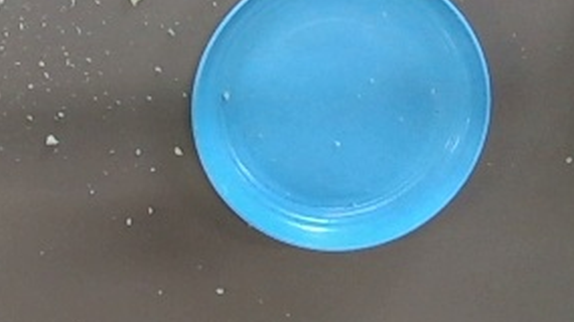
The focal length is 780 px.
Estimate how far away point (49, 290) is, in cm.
56.8
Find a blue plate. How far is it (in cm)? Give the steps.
Position in the image: (341, 93)
Opposite edges: (235, 211), (446, 0)
Size in the image = sqrt((446 - 235)^2 + (211 - 0)^2) = 298 px
True size: about 19.7 cm
Distance from the camera = focal length * true size / size in the image = 780 * 19.7 / 298 = 51.6 cm
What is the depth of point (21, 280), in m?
0.566
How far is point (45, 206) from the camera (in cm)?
55.5
